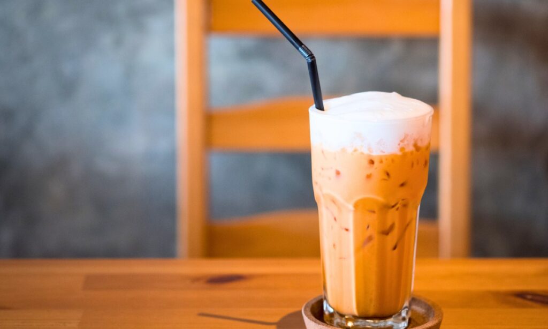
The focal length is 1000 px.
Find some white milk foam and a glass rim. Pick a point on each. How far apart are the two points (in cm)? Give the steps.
White milk foam: at (371, 123), depth ≈ 69.6 cm
Glass rim: at (370, 121), depth ≈ 69.5 cm
Gap across the image ≈ 0.2 cm
Depth gap = 69.6 − 69.5 = 0.1 cm
Distance = √(gap across the image² + depth gap²) = √(0.2² + 0.1²) = 0.2 cm
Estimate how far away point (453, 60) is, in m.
1.063
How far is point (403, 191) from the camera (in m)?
0.726
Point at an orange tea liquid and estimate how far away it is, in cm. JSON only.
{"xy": [367, 227], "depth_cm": 72.7}
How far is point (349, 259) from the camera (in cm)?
73.6
